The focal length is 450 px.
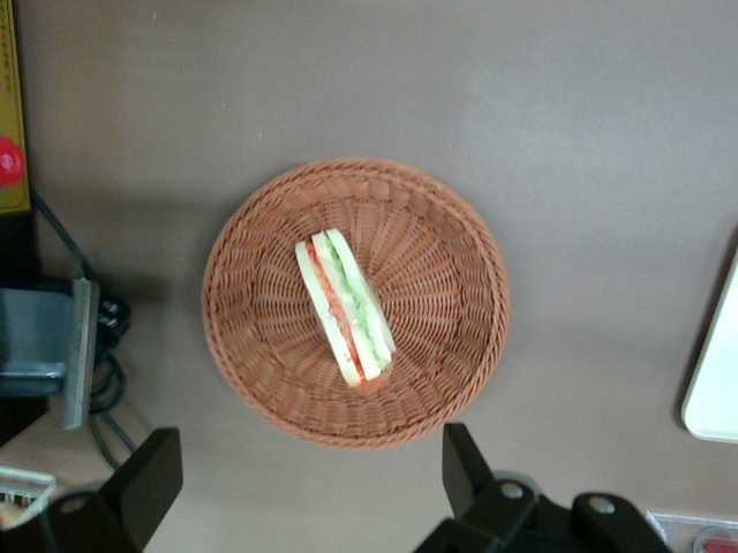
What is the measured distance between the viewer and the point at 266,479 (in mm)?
543

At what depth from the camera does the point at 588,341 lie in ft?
1.623

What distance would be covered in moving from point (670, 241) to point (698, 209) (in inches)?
1.59

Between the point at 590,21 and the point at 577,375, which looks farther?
the point at 577,375

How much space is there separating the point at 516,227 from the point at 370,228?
0.494ft

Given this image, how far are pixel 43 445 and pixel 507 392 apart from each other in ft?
1.808

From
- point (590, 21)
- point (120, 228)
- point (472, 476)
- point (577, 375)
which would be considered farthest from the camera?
point (577, 375)

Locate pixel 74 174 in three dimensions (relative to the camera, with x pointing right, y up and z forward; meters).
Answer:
(-0.299, 0.108, 0.445)

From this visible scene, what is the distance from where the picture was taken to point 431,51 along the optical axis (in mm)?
417

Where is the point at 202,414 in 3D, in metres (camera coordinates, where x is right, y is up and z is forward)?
(-0.197, -0.153, 0.518)

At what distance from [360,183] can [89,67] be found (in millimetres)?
280

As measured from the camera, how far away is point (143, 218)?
457 mm

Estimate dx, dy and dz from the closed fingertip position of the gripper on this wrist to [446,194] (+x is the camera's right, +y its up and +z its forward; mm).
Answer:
(78, 130, 231)

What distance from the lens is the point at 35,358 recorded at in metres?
0.434

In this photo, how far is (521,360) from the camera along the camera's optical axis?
0.500 meters

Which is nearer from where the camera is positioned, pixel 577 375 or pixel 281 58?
pixel 281 58

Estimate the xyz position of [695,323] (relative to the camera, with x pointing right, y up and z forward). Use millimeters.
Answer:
(357, -45, 489)

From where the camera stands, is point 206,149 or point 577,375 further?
point 577,375

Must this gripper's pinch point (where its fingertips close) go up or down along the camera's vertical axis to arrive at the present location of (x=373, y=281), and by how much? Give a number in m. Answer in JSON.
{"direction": "up", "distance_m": 0.053}

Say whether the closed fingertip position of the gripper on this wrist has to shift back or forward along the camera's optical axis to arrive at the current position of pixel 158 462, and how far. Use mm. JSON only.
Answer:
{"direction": "back", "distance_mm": 37}

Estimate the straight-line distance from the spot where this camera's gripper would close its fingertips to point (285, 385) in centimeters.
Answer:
33.2

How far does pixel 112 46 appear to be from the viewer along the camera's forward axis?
16.34 inches

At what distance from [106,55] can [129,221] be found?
15.6 cm

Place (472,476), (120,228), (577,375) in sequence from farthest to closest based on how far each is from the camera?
(577,375) > (120,228) > (472,476)

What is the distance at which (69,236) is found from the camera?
461mm

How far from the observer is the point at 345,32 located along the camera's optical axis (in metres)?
0.413

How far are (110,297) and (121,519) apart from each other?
0.422 m
